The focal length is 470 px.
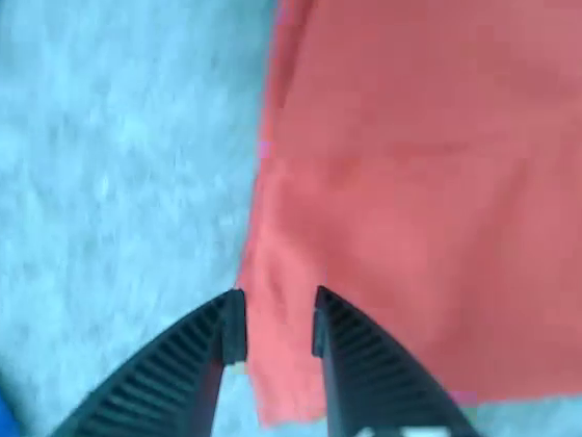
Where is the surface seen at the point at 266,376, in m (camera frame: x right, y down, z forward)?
(-0.012, 0.075, 0.221)

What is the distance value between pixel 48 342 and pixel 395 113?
182mm

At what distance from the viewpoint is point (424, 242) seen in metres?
0.198

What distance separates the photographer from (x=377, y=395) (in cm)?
9.0

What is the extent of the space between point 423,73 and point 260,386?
0.510 ft

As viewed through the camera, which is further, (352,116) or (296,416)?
(296,416)

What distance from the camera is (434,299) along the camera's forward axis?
0.672 ft

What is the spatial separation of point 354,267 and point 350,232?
0.053 ft

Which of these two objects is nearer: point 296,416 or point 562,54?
point 562,54

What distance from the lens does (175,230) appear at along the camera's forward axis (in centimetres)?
19.6

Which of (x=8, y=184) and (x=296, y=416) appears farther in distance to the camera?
(x=296, y=416)

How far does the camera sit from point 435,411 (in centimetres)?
8.5

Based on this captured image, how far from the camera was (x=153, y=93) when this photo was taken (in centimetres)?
17.7

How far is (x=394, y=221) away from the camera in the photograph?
196mm

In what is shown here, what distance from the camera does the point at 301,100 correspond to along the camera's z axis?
180 millimetres

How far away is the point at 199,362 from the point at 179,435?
21 millimetres

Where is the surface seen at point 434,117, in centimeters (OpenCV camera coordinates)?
(5.5, -3.9, 18.4)

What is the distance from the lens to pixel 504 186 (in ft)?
0.632

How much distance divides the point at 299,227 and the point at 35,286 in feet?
0.387

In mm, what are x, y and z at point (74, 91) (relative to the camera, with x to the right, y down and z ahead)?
(-81, -48, 175)

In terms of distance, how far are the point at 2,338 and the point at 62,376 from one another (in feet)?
0.104
